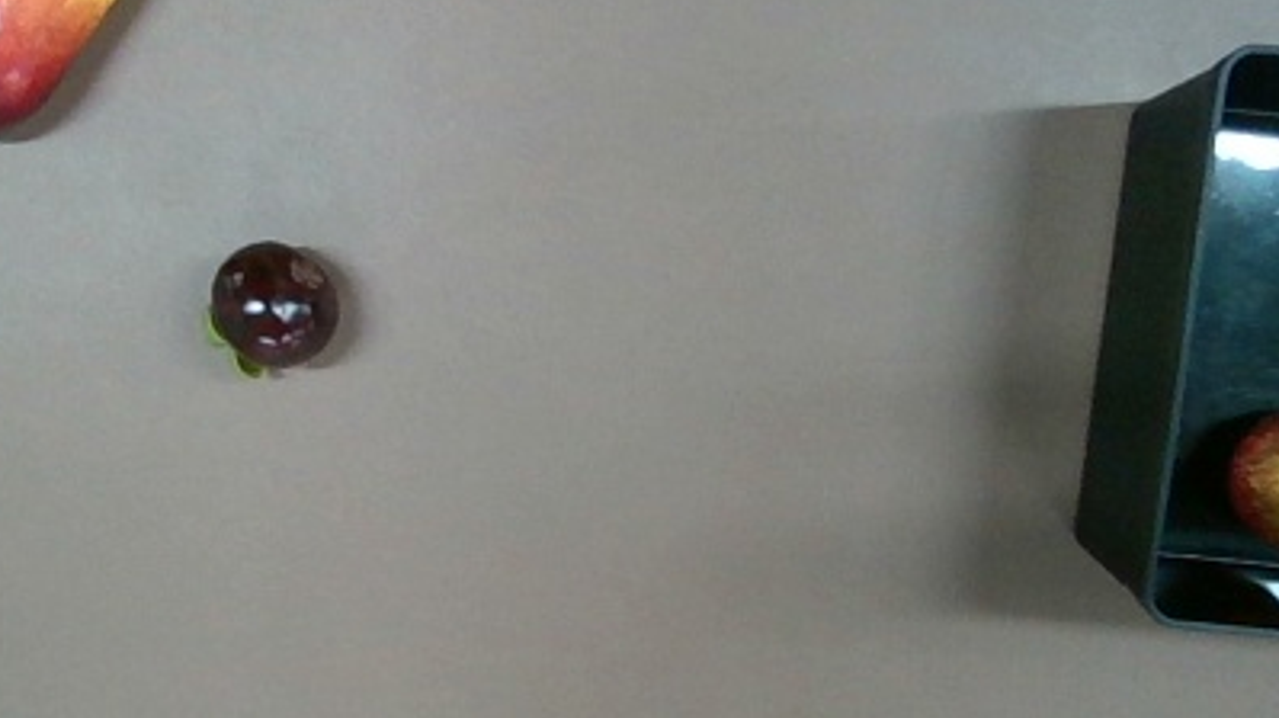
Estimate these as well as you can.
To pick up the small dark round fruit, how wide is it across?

roughly 5.8 centimeters

